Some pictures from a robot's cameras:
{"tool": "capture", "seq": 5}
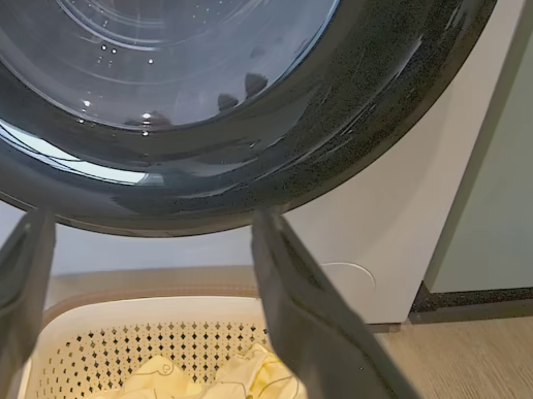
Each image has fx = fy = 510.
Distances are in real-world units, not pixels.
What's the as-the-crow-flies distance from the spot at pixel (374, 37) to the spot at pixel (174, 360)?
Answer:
Approximately 15.8 inches
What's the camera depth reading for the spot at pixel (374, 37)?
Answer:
Approximately 15.3 inches
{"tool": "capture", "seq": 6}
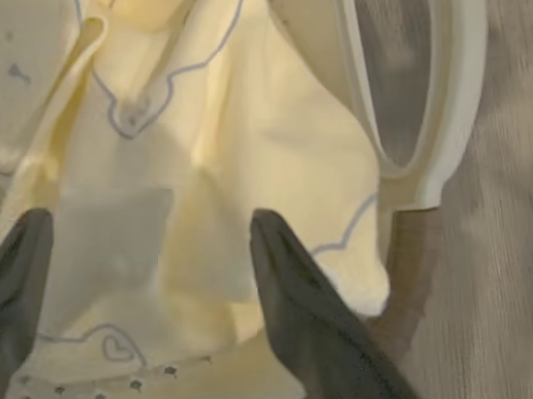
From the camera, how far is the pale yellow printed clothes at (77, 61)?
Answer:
Approximately 5.3 inches
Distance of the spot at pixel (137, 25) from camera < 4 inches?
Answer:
No
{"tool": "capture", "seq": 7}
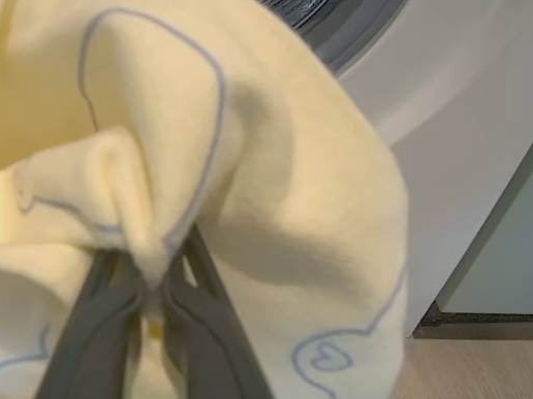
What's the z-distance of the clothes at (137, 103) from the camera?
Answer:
Approximately 3.3 inches
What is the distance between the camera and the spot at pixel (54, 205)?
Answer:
Approximately 3.4 inches
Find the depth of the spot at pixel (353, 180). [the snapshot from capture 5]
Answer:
Approximately 20.5 inches
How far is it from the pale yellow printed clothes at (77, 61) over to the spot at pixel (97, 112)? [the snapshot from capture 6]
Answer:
Approximately 0.7 inches
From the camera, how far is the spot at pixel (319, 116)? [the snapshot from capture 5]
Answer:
Approximately 16.6 inches
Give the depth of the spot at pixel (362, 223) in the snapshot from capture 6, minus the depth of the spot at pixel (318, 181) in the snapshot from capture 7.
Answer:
1.3 inches
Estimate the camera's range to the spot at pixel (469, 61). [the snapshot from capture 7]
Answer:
Approximately 16.1 inches
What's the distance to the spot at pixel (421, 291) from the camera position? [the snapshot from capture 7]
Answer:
Approximately 23.6 inches
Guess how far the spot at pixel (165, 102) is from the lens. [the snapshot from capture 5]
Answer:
Approximately 16.9 inches
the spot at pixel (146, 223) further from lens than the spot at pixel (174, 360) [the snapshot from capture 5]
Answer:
No
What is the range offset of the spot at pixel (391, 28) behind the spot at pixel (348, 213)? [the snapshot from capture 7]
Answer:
Approximately 11.7 inches
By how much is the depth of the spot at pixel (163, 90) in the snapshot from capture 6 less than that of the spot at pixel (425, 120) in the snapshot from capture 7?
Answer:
12.1 inches
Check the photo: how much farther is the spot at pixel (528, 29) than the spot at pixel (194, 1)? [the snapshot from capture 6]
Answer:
Approximately 9.3 inches
